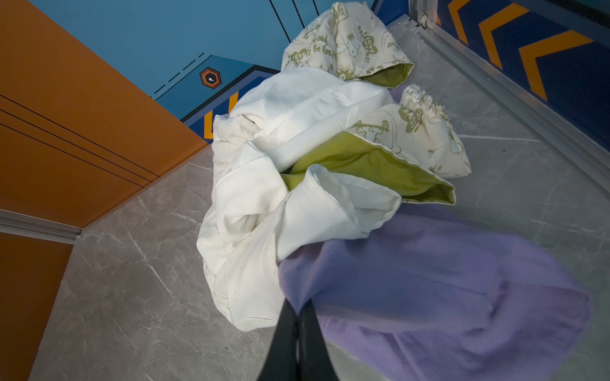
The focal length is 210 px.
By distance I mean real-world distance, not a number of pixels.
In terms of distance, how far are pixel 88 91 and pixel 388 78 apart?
1.956ft

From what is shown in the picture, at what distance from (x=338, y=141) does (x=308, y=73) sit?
0.154 meters

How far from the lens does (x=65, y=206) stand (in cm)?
66.8

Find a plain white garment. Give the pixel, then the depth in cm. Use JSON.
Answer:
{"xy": [297, 115], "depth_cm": 23.8}

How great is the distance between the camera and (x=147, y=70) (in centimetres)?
43.8

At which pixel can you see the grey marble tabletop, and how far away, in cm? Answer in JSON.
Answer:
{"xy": [132, 297], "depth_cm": 46.7}

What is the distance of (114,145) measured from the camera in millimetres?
548

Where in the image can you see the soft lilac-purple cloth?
(429,280)

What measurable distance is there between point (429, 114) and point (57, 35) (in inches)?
23.55

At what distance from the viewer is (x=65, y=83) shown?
421 mm

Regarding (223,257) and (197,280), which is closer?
(223,257)

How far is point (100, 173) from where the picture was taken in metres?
0.604

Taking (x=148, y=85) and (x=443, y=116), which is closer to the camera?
(x=443, y=116)

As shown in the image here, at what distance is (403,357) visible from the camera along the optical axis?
0.674ft

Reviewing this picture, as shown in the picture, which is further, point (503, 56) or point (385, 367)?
point (503, 56)

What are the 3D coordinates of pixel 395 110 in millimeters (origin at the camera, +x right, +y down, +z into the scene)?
(106, -75, 232)

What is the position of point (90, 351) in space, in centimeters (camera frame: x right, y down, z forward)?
(-44.4, 33.6, 45.7)

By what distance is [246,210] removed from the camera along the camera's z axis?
0.189m

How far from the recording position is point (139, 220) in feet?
1.888

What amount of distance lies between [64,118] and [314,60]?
1.833ft
